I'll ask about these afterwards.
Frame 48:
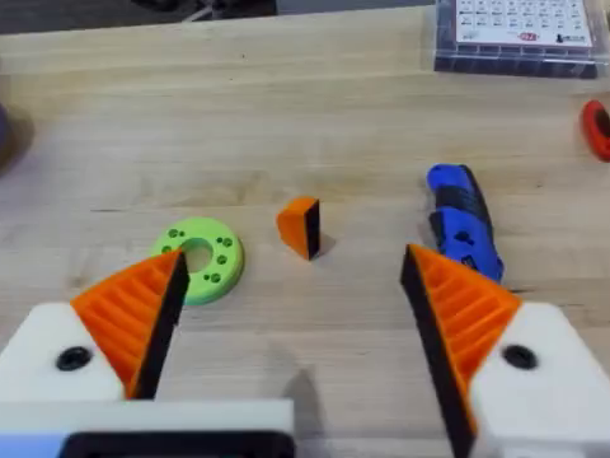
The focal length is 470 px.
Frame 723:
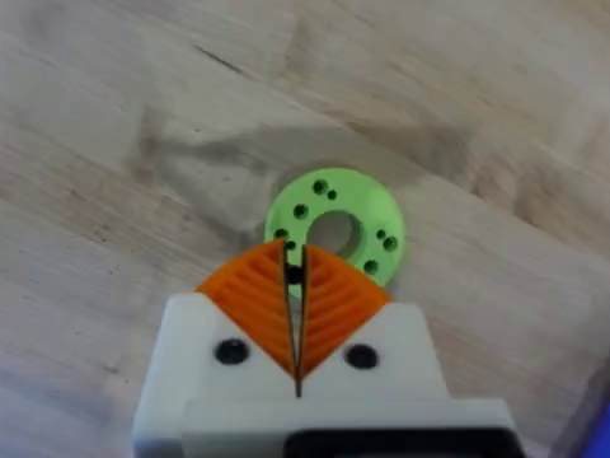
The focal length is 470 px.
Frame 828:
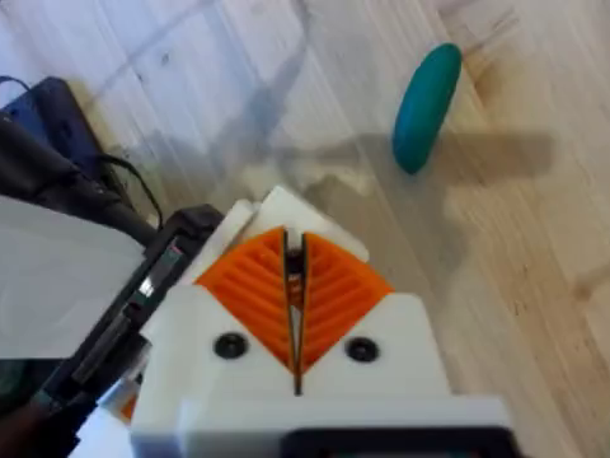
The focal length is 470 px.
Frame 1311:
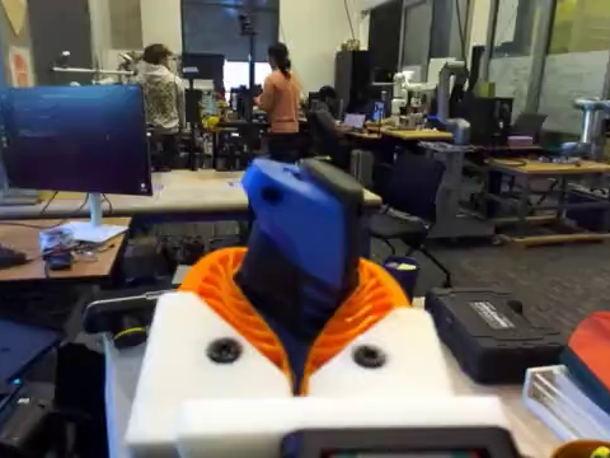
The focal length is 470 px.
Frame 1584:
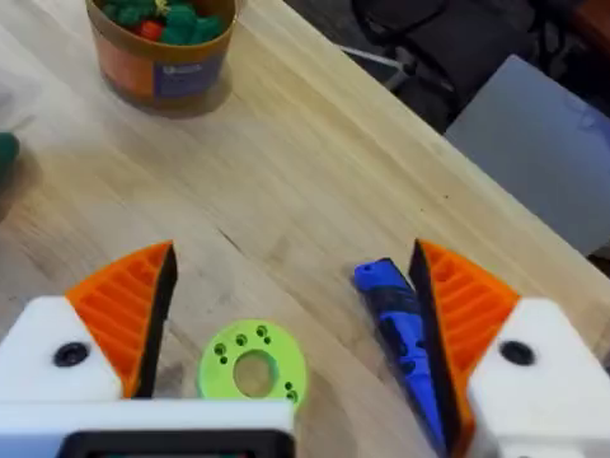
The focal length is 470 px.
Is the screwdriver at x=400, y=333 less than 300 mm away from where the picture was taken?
no
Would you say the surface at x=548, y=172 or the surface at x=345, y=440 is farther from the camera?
the surface at x=548, y=172
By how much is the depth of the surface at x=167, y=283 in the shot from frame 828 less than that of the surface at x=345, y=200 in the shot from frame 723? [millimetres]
95 mm
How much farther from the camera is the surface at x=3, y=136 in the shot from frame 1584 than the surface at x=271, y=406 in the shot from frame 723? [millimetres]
273 mm
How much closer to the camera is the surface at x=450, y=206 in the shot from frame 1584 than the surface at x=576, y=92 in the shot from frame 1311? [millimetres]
4609 mm
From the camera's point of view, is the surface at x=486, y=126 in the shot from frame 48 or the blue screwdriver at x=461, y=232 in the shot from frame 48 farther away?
the surface at x=486, y=126 in the shot from frame 48
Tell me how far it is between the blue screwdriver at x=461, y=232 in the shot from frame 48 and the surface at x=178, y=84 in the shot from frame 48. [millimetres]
398 mm
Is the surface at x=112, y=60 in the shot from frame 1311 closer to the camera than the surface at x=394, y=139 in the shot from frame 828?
no
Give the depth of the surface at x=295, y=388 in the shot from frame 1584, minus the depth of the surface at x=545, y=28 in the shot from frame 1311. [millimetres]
-5073 mm
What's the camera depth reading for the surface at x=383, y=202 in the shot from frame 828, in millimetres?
364 mm
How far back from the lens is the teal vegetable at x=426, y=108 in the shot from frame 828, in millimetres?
320 mm
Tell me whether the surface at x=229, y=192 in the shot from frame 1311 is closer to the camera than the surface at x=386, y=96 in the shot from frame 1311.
yes
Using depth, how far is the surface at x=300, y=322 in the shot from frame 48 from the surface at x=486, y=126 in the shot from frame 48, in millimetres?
307 mm
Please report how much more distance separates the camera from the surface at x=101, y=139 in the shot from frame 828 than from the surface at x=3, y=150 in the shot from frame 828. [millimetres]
205 mm
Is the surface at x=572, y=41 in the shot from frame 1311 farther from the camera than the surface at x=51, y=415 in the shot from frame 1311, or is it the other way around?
the surface at x=572, y=41 in the shot from frame 1311
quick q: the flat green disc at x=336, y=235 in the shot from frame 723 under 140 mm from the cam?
no
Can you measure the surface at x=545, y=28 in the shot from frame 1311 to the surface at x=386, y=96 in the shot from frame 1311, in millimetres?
1930 mm
